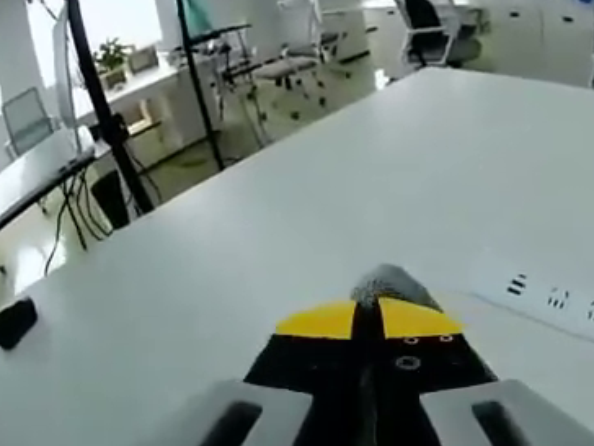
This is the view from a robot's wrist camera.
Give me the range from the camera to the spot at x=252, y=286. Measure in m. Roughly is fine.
0.37 meters.
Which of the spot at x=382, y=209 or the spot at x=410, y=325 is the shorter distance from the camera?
The spot at x=410, y=325.
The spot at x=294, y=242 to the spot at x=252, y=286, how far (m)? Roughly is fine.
0.08 meters.
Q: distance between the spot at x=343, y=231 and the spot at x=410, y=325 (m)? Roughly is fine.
0.30 meters.
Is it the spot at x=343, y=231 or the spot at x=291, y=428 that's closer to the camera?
The spot at x=291, y=428.
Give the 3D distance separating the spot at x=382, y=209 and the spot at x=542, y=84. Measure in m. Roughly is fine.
0.54 meters.
